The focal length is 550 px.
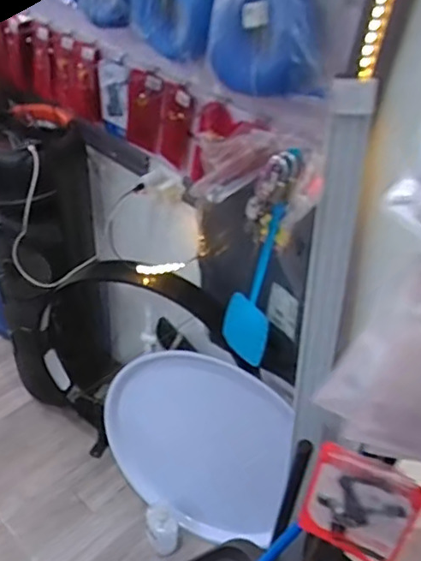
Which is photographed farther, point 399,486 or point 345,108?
point 345,108

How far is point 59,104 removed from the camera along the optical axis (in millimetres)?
1284

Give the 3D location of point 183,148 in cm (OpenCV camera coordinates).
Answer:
(-5.6, -25.3, 111.6)

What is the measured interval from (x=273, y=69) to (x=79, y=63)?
52.3 cm

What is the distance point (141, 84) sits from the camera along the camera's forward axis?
1.106m

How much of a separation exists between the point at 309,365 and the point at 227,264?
0.252 m

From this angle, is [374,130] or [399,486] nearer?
[399,486]

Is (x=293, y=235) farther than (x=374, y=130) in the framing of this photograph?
Yes

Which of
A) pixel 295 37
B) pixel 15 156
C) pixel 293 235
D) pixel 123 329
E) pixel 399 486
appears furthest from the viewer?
pixel 123 329

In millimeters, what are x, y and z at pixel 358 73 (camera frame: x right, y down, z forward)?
(199, -279, 823)

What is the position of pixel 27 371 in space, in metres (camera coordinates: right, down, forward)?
(-0.551, 0.274, 1.603)

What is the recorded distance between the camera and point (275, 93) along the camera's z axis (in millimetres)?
853

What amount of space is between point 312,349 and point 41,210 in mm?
647

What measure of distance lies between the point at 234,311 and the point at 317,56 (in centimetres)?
49.5

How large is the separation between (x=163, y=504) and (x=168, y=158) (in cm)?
89.7

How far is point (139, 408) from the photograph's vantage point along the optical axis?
4.599 feet

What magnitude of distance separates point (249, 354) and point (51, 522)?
0.769m

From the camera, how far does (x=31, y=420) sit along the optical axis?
5.417ft

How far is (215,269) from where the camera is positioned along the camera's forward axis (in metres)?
1.146

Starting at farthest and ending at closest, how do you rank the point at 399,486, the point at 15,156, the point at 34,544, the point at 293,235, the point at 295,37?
the point at 34,544 > the point at 15,156 > the point at 293,235 > the point at 295,37 > the point at 399,486

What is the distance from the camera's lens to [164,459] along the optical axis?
4.663 feet

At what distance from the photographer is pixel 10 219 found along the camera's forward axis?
1227mm

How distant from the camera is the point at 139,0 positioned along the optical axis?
93.9cm
